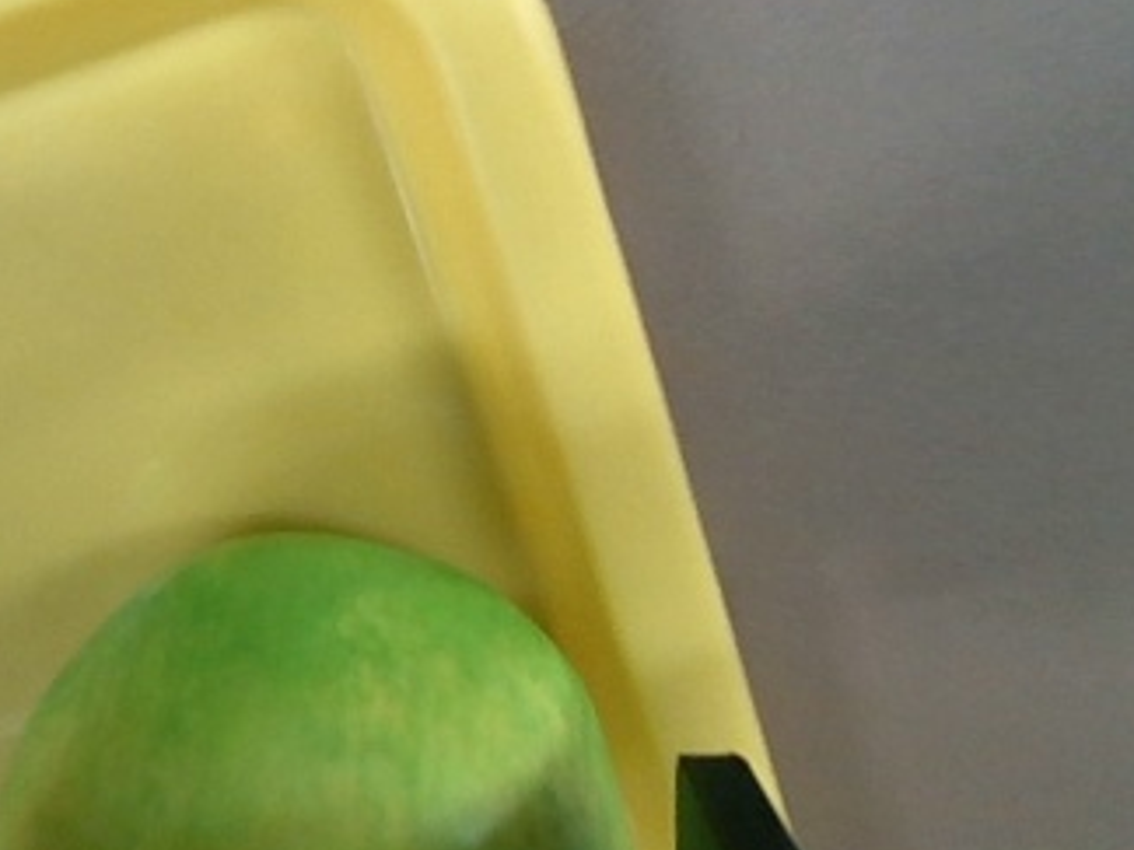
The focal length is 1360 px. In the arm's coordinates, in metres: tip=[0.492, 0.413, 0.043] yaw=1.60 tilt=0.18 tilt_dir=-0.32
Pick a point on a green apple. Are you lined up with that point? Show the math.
Green apple: pixel (309, 834)
Where the gripper would land: (279, 785)
Error right in the image ≈ 0.005 m
Error up in the image ≈ 0.010 m (measured in the arm's xy plane; from this camera angle, the point appears below the landing spot)
Image right, in the arm's axes = (cos(yaw), sin(yaw)) = (cos(1.60), sin(1.60)) = (-0.029, 1.000)
Image up, in the arm's axes = (-sin(yaw), cos(yaw)) = (-1.000, -0.029)
Move = error right × image right + error up × image up = 0.005 × (-0.029, 1.000) + 0.010 × (-1.000, -0.029) = (-0.010, 0.005) m
Goal = tip + move = (0.492, 0.413) + (-0.010, 0.005) = (0.482, 0.418) m
Distance to move = √((-0.010)² + 0.005²) = 0.011 m
Lined up (within 0.02 m)? 0.011 < 0.02, so yes
